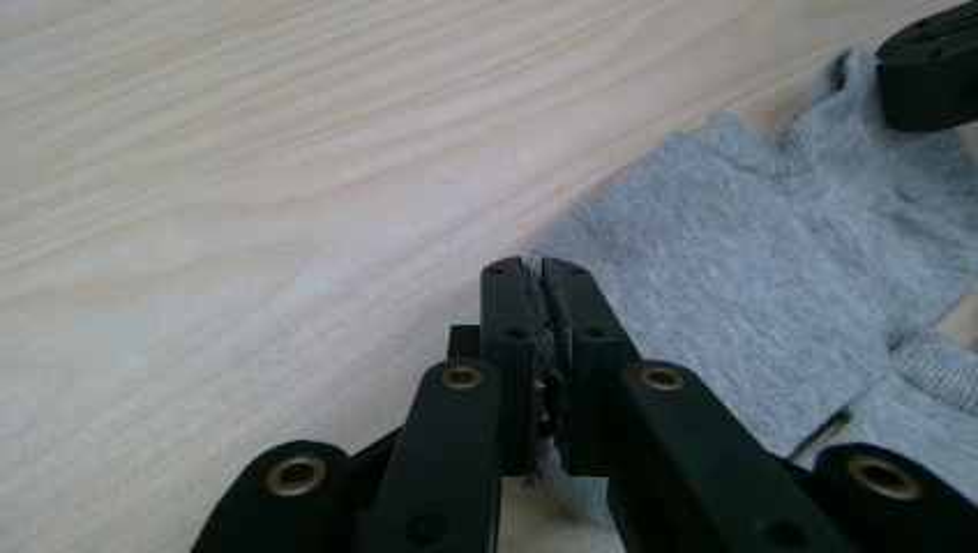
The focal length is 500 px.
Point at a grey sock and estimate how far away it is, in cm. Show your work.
Pixel: (778, 250)
Edge pixels: (677, 137), (900, 337)
Span in pixels = √((900 − 677)² + (337 − 137)²) = 300 px
True span ≈ 7.1 cm
Distance from the camera = focal length × true span / span in pixels = 500 × 7.1 / 300 = 11.8 cm
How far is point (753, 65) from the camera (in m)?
0.17
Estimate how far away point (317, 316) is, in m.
0.12
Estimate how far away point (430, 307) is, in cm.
12.3
